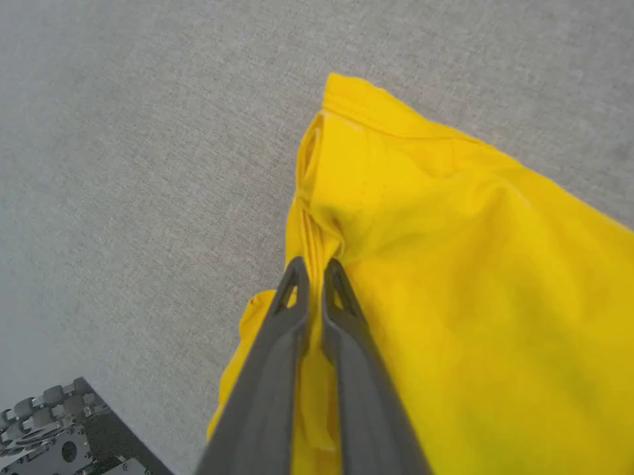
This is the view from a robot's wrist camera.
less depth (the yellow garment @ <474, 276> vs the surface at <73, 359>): the yellow garment @ <474, 276>
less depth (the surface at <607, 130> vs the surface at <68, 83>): the surface at <607, 130>
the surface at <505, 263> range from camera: 109 mm
